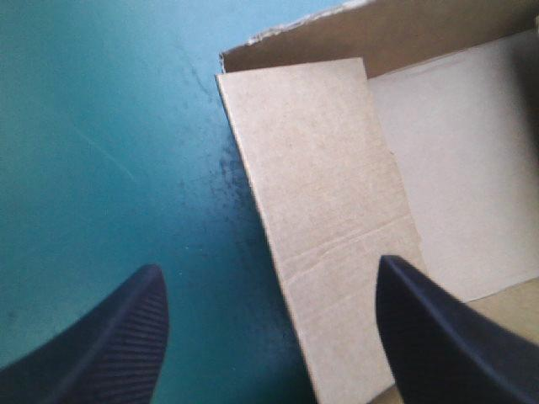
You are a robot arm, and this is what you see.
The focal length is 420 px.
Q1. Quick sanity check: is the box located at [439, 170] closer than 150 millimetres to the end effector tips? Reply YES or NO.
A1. NO

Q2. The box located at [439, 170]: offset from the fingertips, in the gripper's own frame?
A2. right by 126 millimetres, down by 28 millimetres and forward by 185 millimetres

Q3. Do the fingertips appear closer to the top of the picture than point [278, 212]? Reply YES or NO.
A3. NO

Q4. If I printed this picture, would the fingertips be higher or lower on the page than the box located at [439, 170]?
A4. lower

